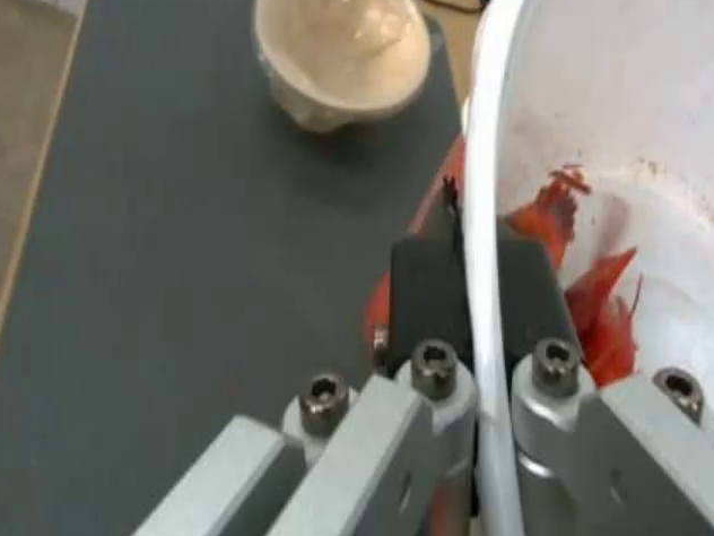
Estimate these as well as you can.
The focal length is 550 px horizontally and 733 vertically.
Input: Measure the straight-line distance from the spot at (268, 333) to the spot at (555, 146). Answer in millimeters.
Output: 272 mm
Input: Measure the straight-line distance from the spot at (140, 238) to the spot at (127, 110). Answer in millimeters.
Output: 92 mm
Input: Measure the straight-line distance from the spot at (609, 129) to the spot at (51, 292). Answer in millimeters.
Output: 333 mm
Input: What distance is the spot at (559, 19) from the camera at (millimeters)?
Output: 161 mm
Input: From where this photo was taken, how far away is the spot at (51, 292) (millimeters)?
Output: 361 mm
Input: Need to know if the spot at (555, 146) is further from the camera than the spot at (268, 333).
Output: No
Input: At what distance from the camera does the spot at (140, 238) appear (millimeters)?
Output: 402 mm
